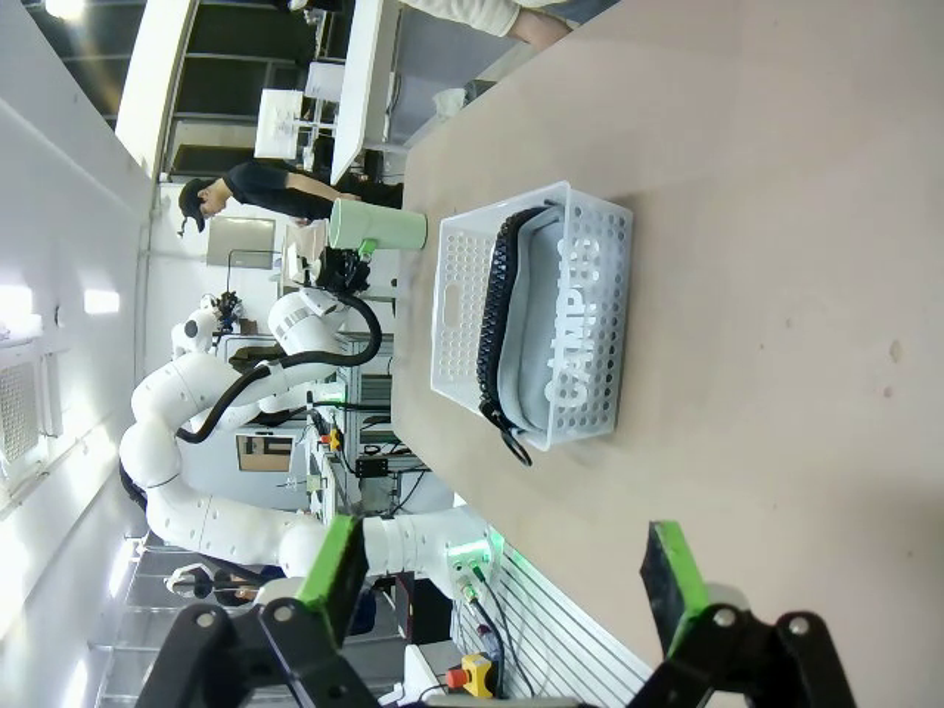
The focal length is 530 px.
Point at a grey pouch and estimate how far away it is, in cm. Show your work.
Pixel: (516, 335)
Edges: (509, 447), (526, 210)
Apparent size = √((526 − 509)² + (447 − 210)²) = 238 px
Real size ≈ 20.2 cm
Depth = focal length × real size ÷ apparent size = 530 × 20.2 ÷ 238 = 45.0 cm
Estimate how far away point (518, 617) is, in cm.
88.6
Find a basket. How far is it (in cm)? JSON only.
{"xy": [584, 353], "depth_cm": 42.3}
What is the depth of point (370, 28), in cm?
171.1
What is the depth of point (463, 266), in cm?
66.1
